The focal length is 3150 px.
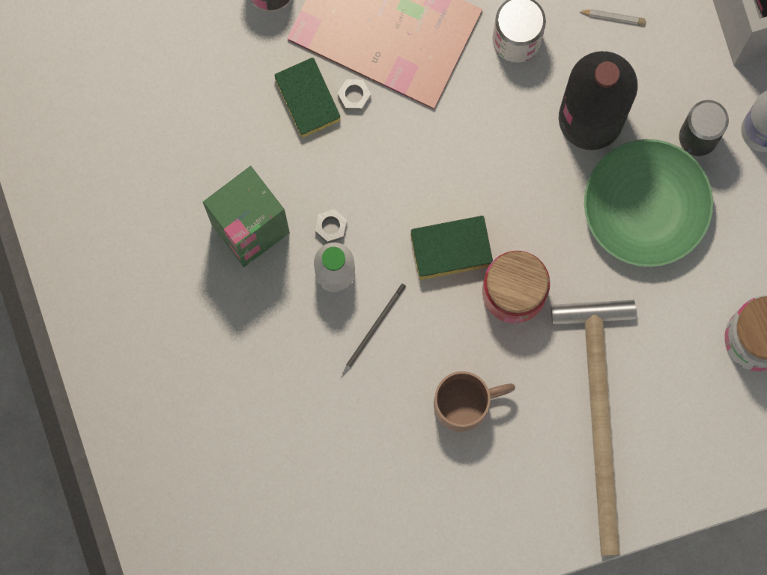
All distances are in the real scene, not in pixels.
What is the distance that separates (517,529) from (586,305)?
0.31m

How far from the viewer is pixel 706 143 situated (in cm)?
410.2

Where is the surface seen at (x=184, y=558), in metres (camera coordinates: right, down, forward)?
(-0.262, 0.356, 4.142)

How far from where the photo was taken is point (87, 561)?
3857 mm

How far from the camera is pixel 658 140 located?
13.675ft

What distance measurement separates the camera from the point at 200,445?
4.16 metres

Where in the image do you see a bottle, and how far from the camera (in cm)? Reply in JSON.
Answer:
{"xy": [334, 267], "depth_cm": 404.1}

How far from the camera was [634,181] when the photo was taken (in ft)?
13.78

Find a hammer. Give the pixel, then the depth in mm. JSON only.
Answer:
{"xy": [599, 403], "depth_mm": 4141}

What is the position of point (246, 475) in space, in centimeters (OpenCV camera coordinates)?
(-18.0, 24.9, 415.5)

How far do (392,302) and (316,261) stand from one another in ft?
0.49

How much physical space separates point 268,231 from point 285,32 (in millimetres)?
321

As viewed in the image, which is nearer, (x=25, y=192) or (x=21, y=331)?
(x=21, y=331)

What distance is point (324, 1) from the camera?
13.851ft

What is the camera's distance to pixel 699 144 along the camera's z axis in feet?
13.50

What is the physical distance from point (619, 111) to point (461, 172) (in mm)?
311

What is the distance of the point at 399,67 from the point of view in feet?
13.81

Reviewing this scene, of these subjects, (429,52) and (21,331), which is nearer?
(21,331)
